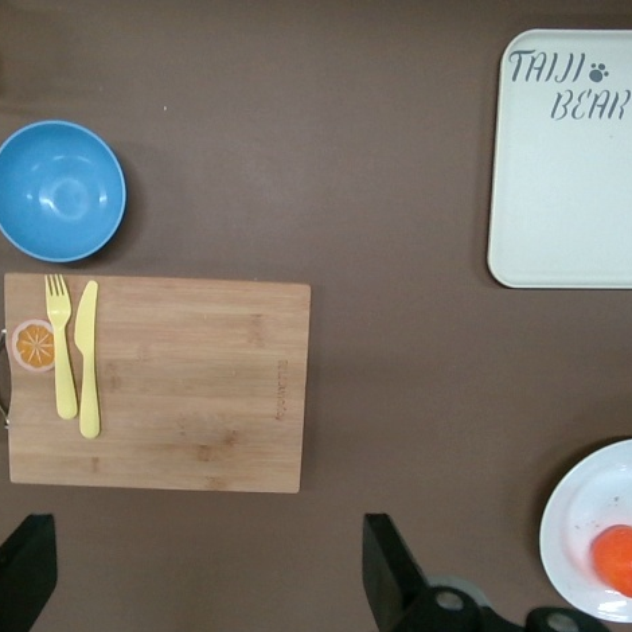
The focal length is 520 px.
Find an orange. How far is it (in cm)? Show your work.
Position in the image: (31, 343)
Edges: (32, 320), (32, 370)
Apparent span = 370 - 320 = 50 px
Real span ≈ 5.5 cm
Distance = focal length · real span / apparent span = 520 · 5.5 / 50 = 57.2 cm
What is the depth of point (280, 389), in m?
0.579
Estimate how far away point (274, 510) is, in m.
0.612
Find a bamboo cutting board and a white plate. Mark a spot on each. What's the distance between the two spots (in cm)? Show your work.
Bamboo cutting board: at (202, 359), depth ≈ 57.6 cm
White plate: at (581, 162), depth ≈ 56.4 cm
Gap in the image plane ≈ 46.8 cm
Depth gap = 57.6 - 56.4 = 1.2 cm
Straight-line distance = √(gap in the image plane² + depth gap²) = √(46.8² + 1.2²) = 46.8 cm
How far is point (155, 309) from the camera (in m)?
0.569
